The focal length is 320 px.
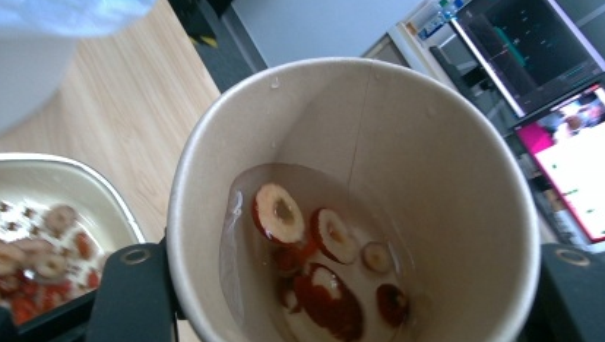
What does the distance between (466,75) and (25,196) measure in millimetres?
1879

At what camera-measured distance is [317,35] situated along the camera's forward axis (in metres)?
1.52

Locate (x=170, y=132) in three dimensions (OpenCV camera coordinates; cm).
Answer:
(-17.7, -5.2, 42.6)

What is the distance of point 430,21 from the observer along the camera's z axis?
1375 millimetres

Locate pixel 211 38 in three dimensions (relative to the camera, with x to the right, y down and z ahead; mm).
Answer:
(-471, -682, 1639)

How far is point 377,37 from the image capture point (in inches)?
54.20

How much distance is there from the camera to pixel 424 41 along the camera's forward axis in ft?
4.84

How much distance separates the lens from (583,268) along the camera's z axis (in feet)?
0.20

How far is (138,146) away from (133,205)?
7.8cm

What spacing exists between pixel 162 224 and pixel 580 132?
173.0 cm

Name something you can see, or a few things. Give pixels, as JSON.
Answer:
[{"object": "cup", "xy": [361, 217]}]

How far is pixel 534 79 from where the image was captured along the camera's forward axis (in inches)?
57.81

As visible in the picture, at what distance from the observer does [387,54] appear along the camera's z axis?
139.5cm

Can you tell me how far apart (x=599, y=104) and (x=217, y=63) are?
1.72 meters

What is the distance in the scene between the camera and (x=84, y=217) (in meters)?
0.21

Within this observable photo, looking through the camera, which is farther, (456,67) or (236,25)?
(236,25)

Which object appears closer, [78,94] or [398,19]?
[78,94]

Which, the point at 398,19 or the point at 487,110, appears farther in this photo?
the point at 487,110
